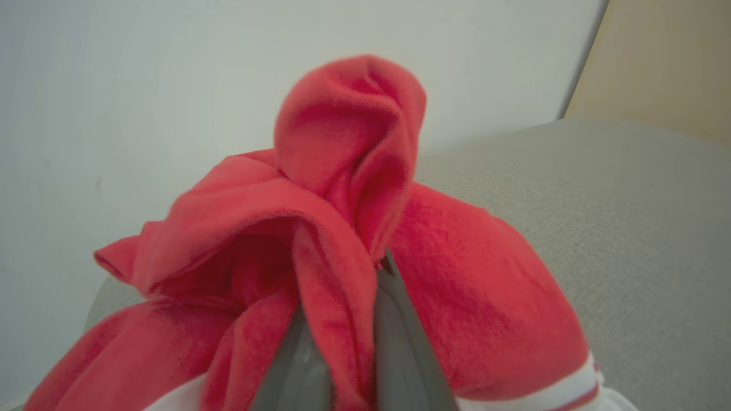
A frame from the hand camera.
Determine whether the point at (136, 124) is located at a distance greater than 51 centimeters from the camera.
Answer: nope
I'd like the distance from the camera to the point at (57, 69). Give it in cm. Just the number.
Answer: 24.1
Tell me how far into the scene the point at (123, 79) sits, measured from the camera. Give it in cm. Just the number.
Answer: 27.6
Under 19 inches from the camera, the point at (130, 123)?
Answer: yep
